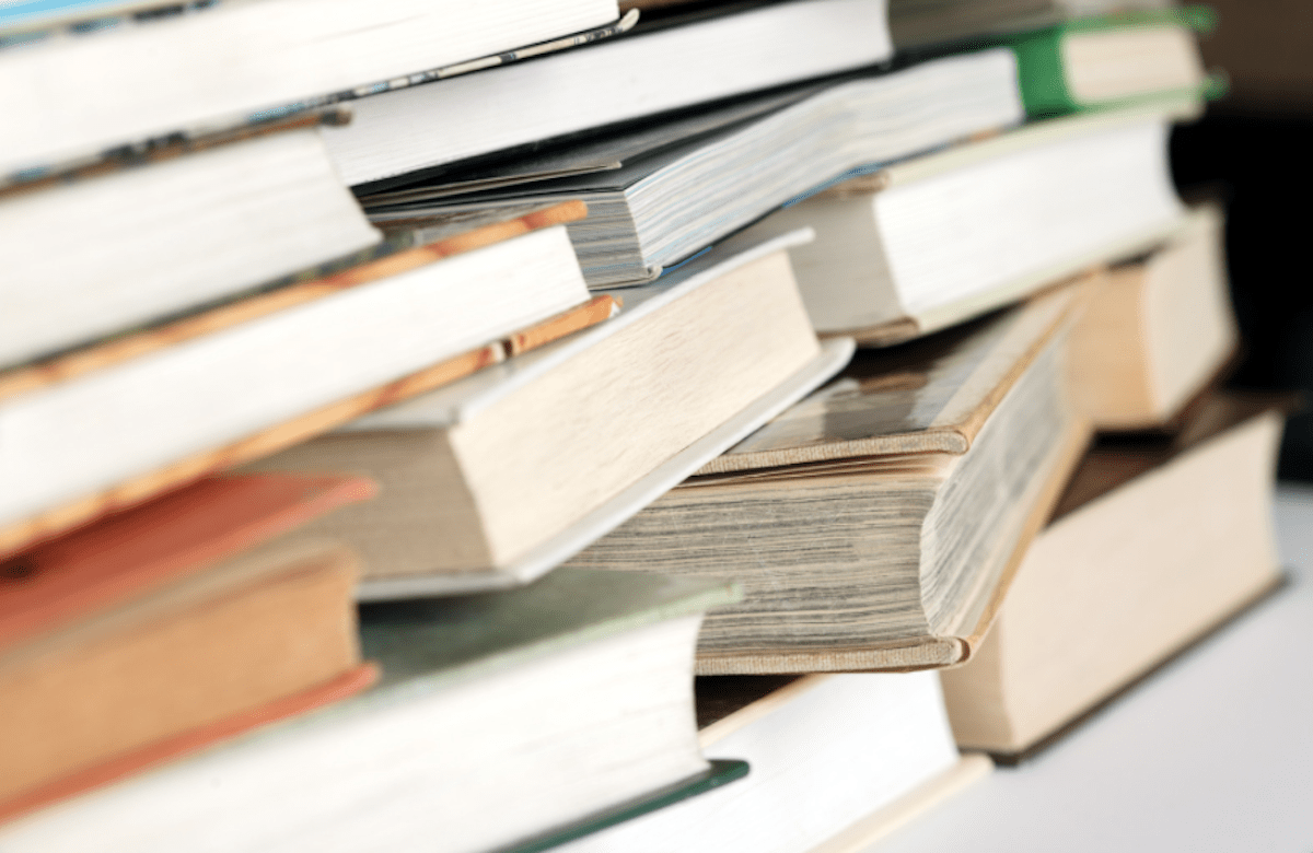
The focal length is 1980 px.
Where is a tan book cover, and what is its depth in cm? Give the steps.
Pixel: (875, 504)
Edge pixels: (698, 645), (1081, 300)
Size in pixels = sqrt((1081 - 698)^2 + (645 - 300)^2) = 515 px
Actual size ≈ 13.7 cm
Distance = focal length * actual size / size in pixels = 1980 * 13.7 / 515 = 52.7 cm
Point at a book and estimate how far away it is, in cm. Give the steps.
Pixel: (751, 165)
Edge pixels: (379, 223), (1013, 86)
Size in pixels = sqrt((1013 - 379)^2 + (223 - 86)^2) = 649 px
Actual size ≈ 18.4 cm
Distance = focal length * actual size / size in pixels = 1980 * 18.4 / 649 = 56.1 cm
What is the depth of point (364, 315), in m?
0.431
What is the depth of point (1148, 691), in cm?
62.5
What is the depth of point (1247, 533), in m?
0.699
